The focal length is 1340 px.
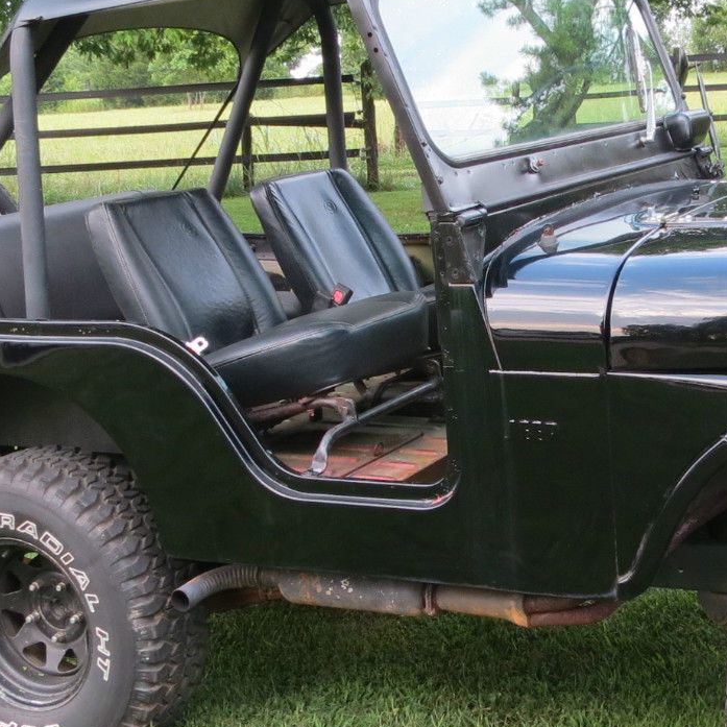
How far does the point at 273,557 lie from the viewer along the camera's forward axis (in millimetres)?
3250

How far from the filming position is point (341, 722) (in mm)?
3604

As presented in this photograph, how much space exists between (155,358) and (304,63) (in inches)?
90.3

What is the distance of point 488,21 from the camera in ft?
11.4

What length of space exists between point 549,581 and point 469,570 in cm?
19

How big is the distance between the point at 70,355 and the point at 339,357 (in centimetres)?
65

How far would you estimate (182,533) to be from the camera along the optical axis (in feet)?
11.0

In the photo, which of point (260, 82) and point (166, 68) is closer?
point (260, 82)

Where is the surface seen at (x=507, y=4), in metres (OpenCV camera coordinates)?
(0.39, -0.96, 3.57)

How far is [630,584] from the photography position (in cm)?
282

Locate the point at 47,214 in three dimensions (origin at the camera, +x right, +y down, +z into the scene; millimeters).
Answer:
(-907, -433, 4021)

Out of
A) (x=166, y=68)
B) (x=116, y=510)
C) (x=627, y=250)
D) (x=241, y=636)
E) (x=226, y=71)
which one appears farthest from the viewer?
(x=166, y=68)

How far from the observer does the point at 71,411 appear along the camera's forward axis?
3679 mm

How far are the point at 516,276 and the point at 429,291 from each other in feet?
4.00

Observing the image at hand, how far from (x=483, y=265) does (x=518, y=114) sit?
0.69 metres

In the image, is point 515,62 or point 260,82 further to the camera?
point 260,82

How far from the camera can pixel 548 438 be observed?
2810mm

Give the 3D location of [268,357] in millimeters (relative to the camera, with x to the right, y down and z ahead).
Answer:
(-230, -16, 3377)

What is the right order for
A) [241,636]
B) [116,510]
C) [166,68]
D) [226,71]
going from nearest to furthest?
[116,510]
[241,636]
[226,71]
[166,68]

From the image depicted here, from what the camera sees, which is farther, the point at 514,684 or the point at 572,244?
the point at 514,684

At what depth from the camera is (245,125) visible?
4623 mm

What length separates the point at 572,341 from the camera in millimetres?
2763

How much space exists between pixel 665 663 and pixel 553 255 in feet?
4.81
